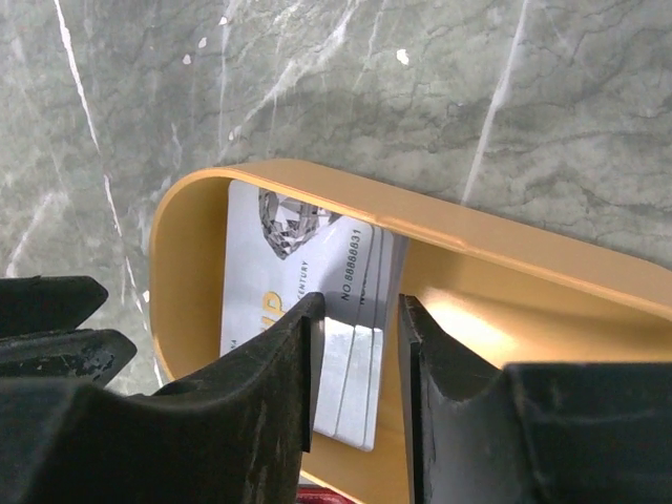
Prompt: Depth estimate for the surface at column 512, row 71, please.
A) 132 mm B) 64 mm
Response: A

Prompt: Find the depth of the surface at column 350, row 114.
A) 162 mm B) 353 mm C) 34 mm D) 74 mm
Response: A

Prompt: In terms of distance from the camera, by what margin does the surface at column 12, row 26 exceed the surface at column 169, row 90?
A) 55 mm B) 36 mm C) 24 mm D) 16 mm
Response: B

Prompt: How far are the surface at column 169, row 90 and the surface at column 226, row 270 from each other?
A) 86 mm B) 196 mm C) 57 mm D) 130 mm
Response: A

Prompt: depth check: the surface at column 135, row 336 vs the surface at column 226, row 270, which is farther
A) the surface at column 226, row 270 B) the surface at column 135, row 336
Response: B

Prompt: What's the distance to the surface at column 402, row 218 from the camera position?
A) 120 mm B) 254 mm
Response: A

